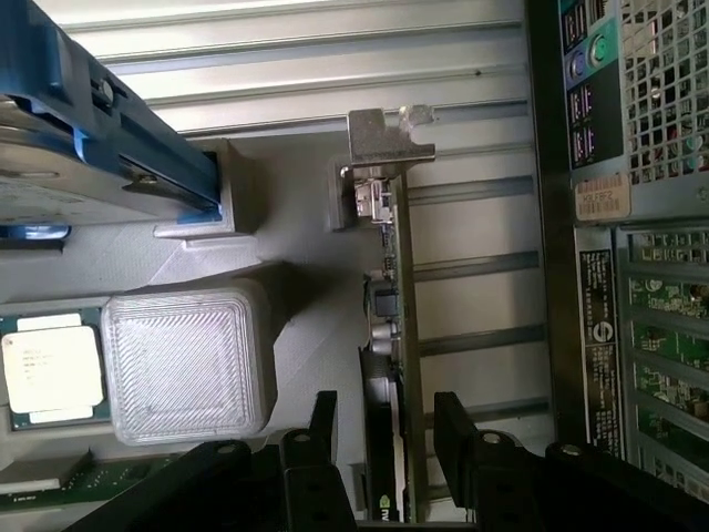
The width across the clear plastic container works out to 30mm.
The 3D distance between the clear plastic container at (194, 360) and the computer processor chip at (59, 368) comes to 165mm.
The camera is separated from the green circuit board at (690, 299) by 212mm.
